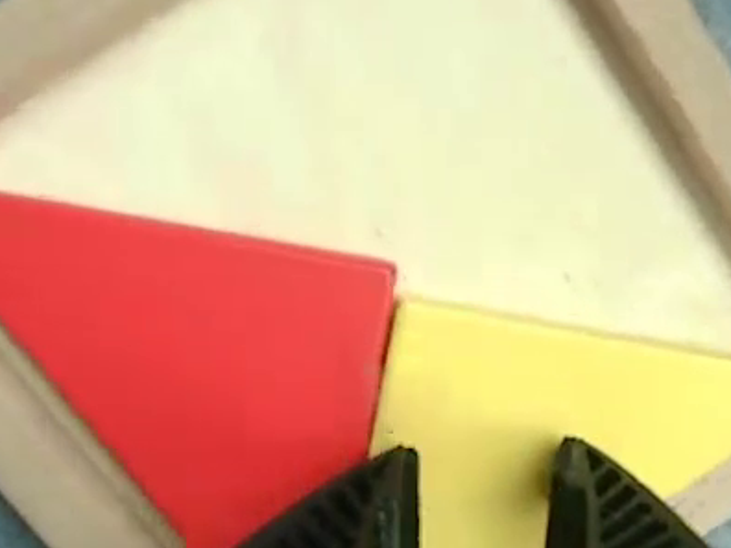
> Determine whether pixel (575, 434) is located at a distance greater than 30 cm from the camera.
no
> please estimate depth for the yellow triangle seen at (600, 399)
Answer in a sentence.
In camera coordinates, the yellow triangle seen at (600, 399) has a depth of 12.0 cm.
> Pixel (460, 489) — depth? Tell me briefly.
From the lens, pixel (460, 489) is about 12.2 cm away.
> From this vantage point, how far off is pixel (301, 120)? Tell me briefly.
The camera sees pixel (301, 120) at a depth of 12.5 cm.
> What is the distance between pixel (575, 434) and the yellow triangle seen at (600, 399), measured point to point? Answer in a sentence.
A straight line from pixel (575, 434) to the yellow triangle seen at (600, 399) would be 0.7 cm long.
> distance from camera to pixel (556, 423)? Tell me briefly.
Along the camera's viewing axis, pixel (556, 423) is 12.1 cm out.
